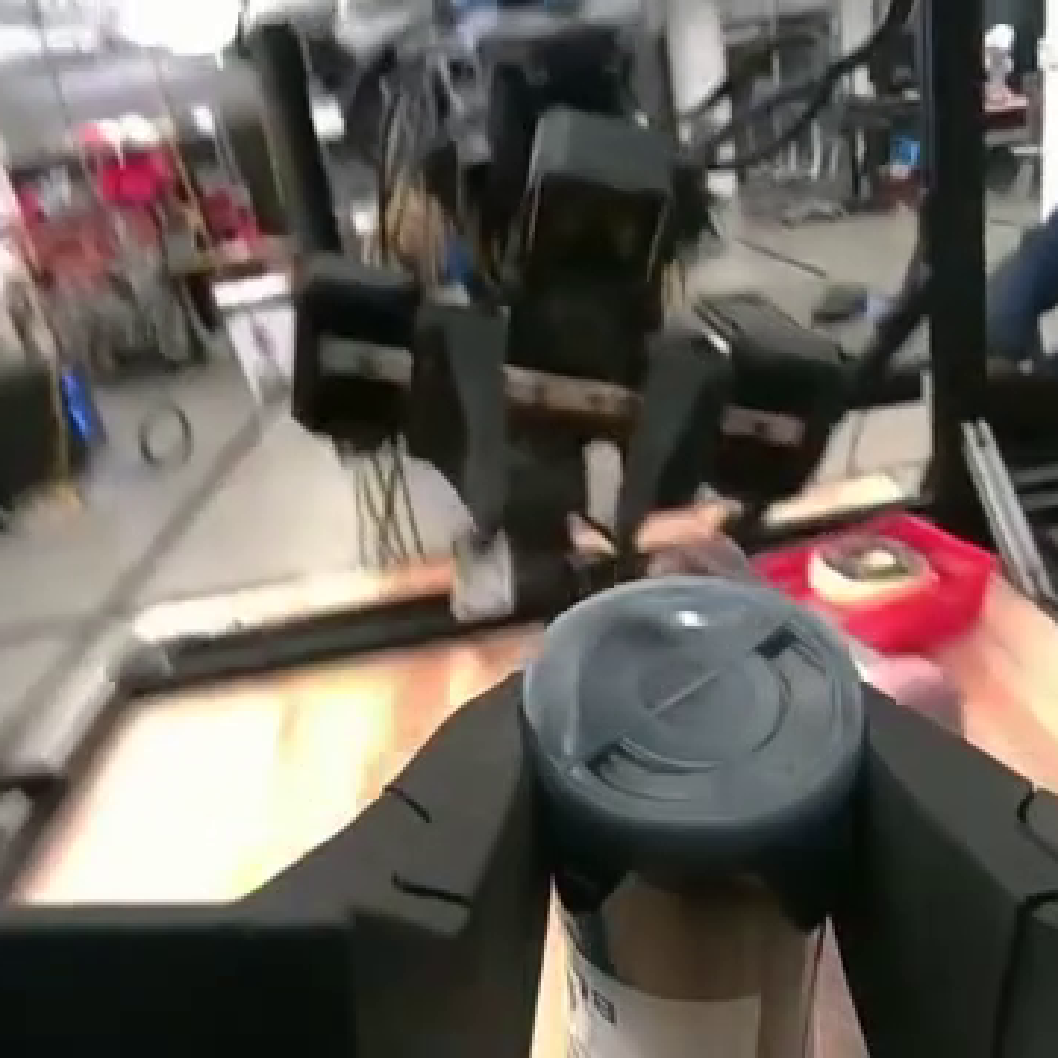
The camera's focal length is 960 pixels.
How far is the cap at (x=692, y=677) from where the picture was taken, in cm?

8.9

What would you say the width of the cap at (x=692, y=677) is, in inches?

1.2

